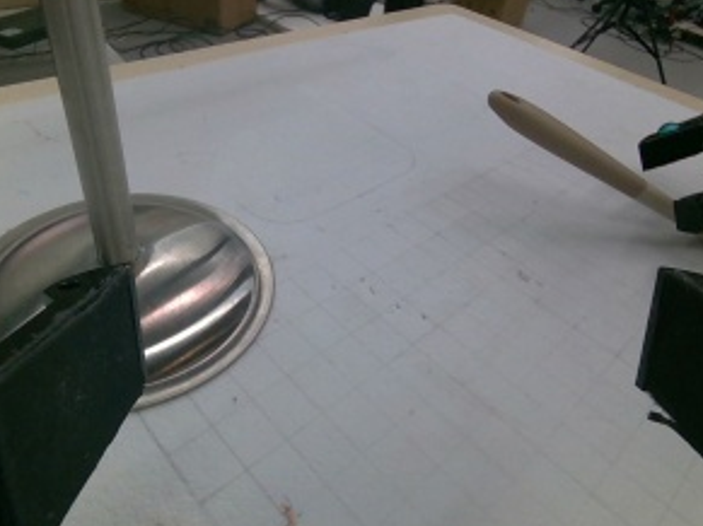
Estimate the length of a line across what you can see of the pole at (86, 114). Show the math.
Physical size ~ 1.7 cm
Edges: (67, 118), (114, 109)
Size in the image = sqrt((114 - 67)**2 + (118 - 109)**2) = 48 px
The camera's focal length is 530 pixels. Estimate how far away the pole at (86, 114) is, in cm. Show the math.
Distance from the camera = focal length * physical size / size in the image = 530 * 1.7 / 48 = 18.8 cm
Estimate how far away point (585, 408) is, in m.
0.240
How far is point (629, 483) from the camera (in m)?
0.214
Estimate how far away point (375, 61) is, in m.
0.527
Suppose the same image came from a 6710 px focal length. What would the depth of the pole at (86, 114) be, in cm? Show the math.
Distance from the camera = focal length * physical size / size in the image = 6710 * 1.7 / 48 = 237.6 cm
